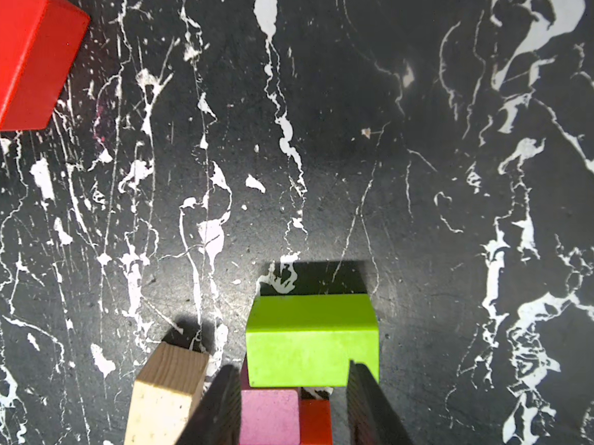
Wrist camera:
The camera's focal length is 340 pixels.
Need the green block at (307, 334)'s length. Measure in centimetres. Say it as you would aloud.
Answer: six centimetres
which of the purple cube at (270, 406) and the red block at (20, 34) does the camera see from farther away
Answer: the purple cube
